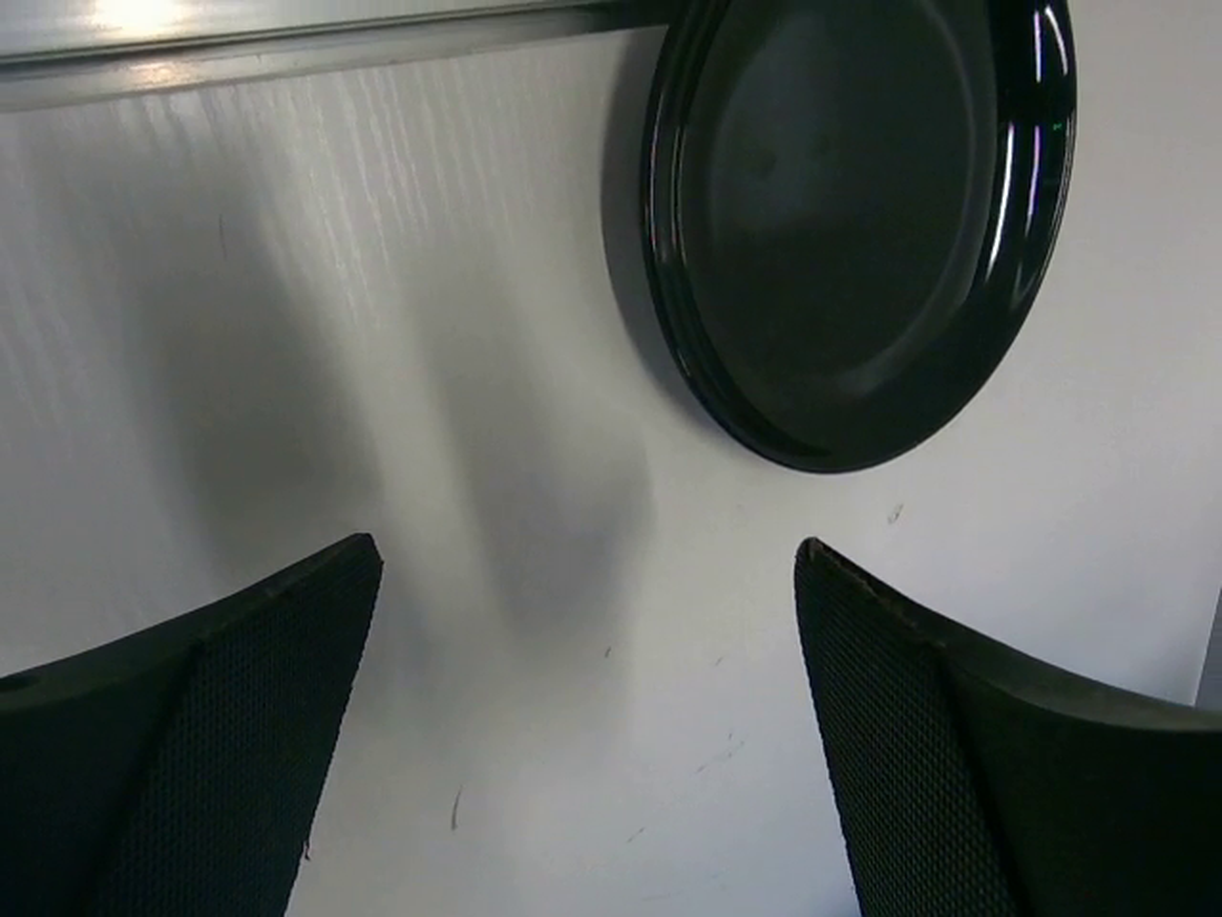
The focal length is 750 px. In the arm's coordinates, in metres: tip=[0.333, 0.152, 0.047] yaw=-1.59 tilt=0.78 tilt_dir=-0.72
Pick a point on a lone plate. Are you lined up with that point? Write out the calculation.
Lone plate: pixel (860, 211)
Spot straight below the gripper: (508, 498)
Offset right in the image ≈ 0.100 m
Offset up in the image ≈ 0.065 m
Image right, in the arm's axes = (cos(yaw), sin(yaw)) = (cos(-1.59), sin(-1.59)) = (-0.019, -1.000)
Image up, in the arm's axes = (-sin(yaw), cos(yaw)) = (1.000, -0.019)
Move = offset right × image right + offset up × image up = 0.100 × (-0.019, -1.000) + 0.065 × (1.000, -0.019) = (0.063, -0.101) m
New position = tip + move = (0.333, 0.152) + (0.063, -0.101) = (0.396, 0.051) m
Distance to move = √(0.063² + (-0.101)²) = 0.119 m
Lined up (within 0.02 m)? 0.119 ≥ 0.02, so no
